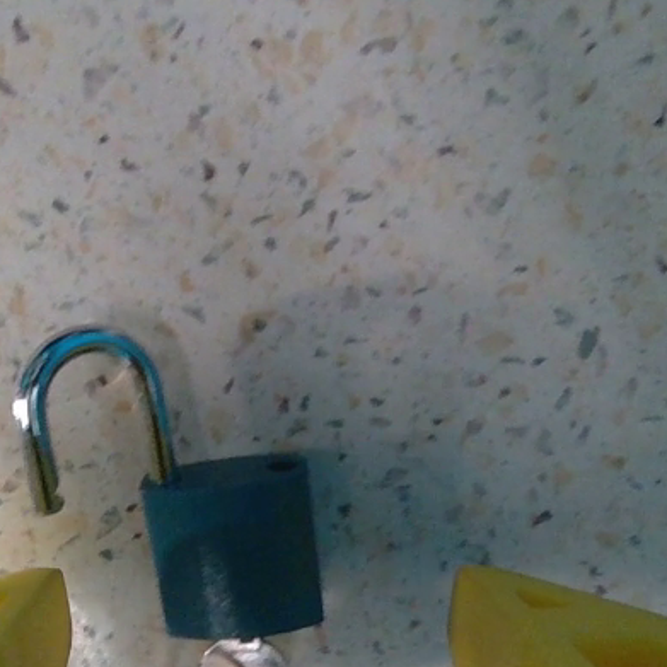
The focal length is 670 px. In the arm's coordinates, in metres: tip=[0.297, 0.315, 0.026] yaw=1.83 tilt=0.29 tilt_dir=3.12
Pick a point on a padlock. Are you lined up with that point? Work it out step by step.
Padlock: at (234, 560)
Going straight down, the gripper lands at: (258, 591)
Offset right in the picture ≈ -0.004 m
Offset up in the picture ≈ 0.005 m
Picture right, in the arm's axes = (cos(yaw), sin(yaw)) = (cos(1.83), sin(1.83)) = (-0.256, 0.967)
Picture up, in the arm's axes = (-sin(yaw), cos(yaw)) = (-0.967, -0.256)
Move = offset right × picture right + offset up × picture up = -0.004 × (-0.256, 0.967) + 0.005 × (-0.967, -0.256) = (-0.004, -0.005) m
New position = tip + move = (0.297, 0.315) + (-0.004, -0.005) = (0.293, 0.310) m
Length of the move = √((-0.004)² + (-0.005)²) = 0.006 m
Lined up (within 0.02 m)? 0.006 < 0.02, so yes
